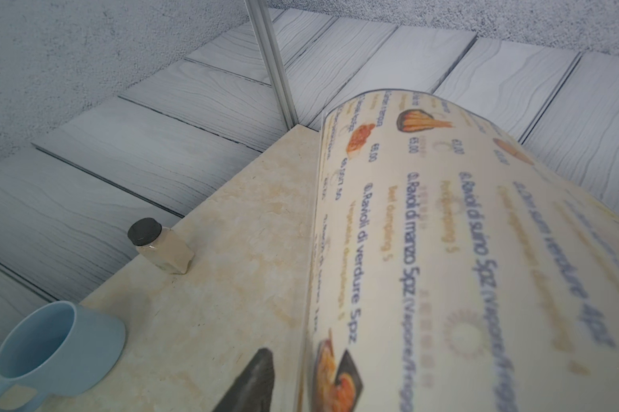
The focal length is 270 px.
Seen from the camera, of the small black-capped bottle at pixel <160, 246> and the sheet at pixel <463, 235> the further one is the small black-capped bottle.
